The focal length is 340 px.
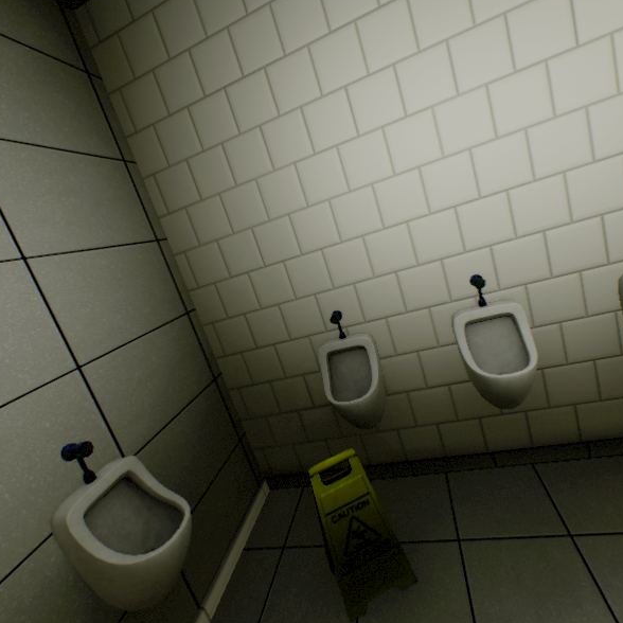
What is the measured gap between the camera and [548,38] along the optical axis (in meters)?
1.50

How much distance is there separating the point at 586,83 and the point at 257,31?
159 centimetres

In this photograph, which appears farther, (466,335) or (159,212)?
(159,212)

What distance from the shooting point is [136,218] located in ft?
6.54

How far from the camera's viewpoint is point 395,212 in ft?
6.05

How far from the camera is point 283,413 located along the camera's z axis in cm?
238

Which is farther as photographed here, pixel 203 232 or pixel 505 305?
pixel 203 232

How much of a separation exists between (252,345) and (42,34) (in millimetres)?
1966

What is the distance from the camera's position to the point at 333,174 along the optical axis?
1.86 meters

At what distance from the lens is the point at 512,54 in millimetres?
1541

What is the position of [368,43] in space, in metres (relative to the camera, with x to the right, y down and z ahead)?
(0.28, -1.31, 1.66)

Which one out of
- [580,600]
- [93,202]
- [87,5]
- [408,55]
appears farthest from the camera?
[87,5]

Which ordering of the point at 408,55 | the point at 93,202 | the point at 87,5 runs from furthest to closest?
the point at 87,5, the point at 93,202, the point at 408,55

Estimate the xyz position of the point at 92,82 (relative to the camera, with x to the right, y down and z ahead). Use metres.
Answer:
(-1.25, -1.31, 1.94)

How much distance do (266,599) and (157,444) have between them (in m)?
0.99

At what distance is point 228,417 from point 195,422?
340 mm

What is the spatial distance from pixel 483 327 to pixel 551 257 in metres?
0.48

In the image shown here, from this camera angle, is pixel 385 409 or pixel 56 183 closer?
pixel 56 183

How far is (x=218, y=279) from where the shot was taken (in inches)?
86.9

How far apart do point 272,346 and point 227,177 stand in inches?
42.7

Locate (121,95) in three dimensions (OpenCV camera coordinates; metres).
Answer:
(-1.13, -1.28, 2.02)

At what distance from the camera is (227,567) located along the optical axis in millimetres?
1962

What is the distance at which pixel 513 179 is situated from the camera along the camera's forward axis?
1.68m
